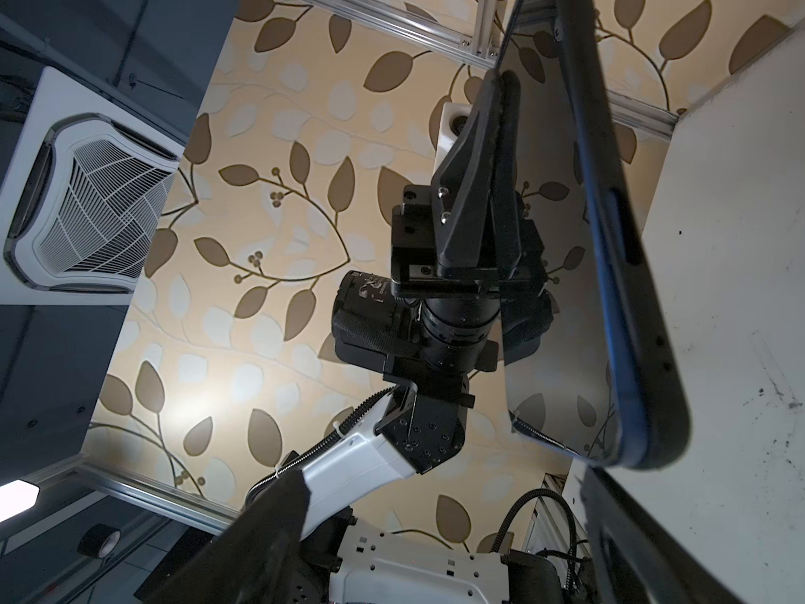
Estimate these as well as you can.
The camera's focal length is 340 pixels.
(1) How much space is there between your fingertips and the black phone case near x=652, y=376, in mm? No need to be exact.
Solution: 61
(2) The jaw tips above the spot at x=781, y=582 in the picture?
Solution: yes
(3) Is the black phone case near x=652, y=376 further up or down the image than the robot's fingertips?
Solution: up
